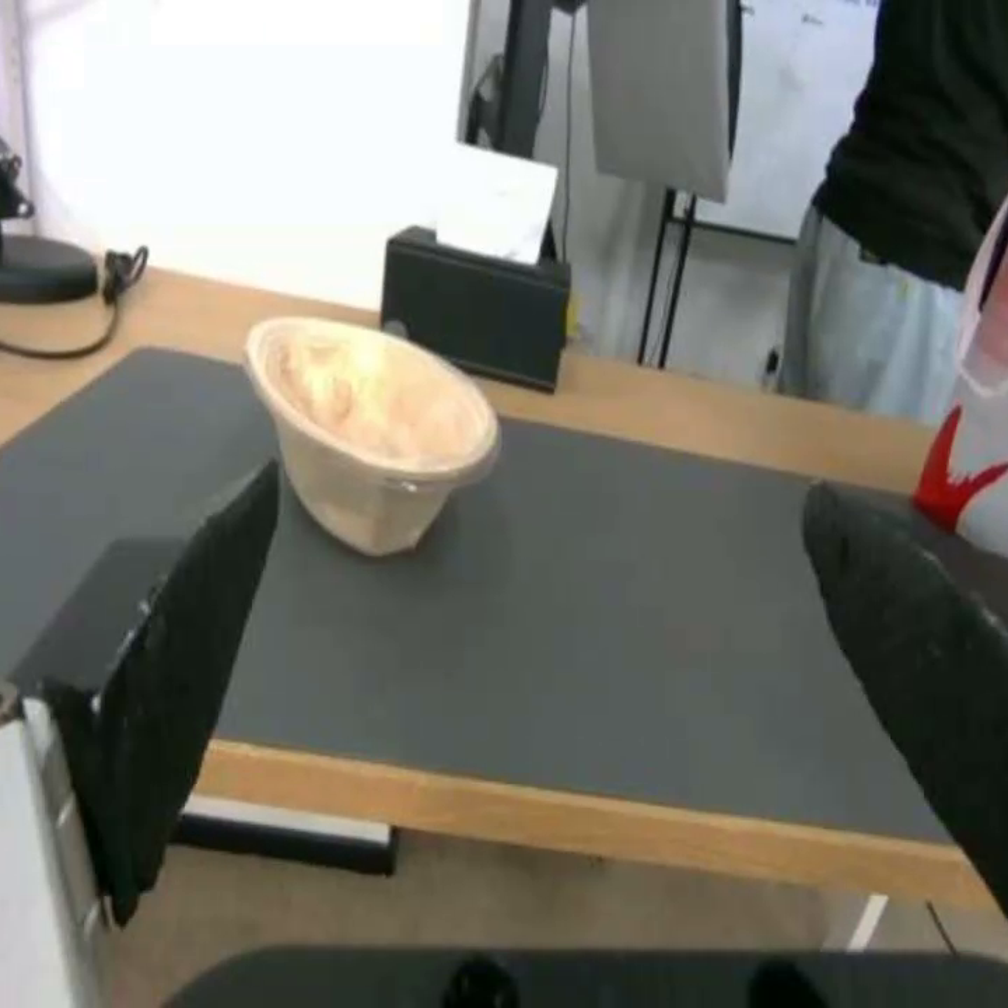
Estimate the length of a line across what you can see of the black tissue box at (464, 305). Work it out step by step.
Actual size: about 19.7 cm
Edge pixels: (384, 284), (564, 331)
Size in the image = sqrt((564 - 384)^2 + (331 - 284)^2) = 186 px
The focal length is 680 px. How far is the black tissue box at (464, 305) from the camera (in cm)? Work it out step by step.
Distance from the camera = focal length * actual size / size in the image = 680 * 19.7 / 186 = 72.0 cm
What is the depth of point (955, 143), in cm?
118.2
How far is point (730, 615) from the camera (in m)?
0.447
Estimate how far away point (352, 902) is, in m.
1.177
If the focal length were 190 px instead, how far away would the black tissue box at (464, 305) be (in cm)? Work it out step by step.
Distance from the camera = focal length * actual size / size in the image = 190 * 19.7 / 186 = 20.1 cm
